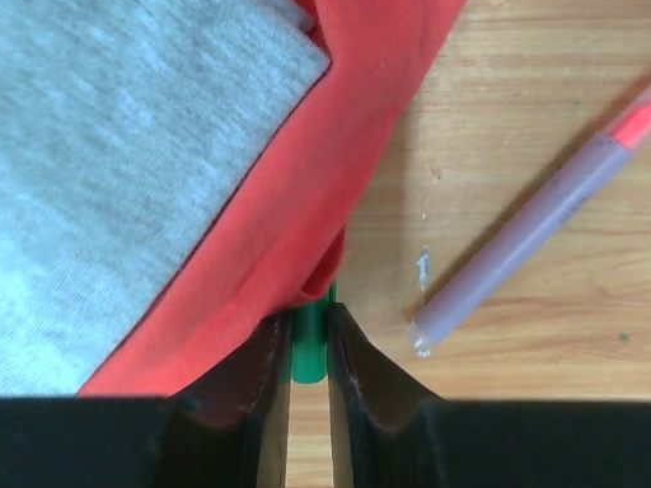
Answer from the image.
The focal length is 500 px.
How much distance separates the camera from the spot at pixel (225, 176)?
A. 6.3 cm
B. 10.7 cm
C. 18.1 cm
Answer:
B
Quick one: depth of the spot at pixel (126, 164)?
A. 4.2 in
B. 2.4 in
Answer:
A
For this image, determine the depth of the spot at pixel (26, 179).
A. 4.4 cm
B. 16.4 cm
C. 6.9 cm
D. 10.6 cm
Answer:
D
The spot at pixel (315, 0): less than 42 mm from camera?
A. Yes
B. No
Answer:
B
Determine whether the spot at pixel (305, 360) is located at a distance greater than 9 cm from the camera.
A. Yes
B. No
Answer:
A
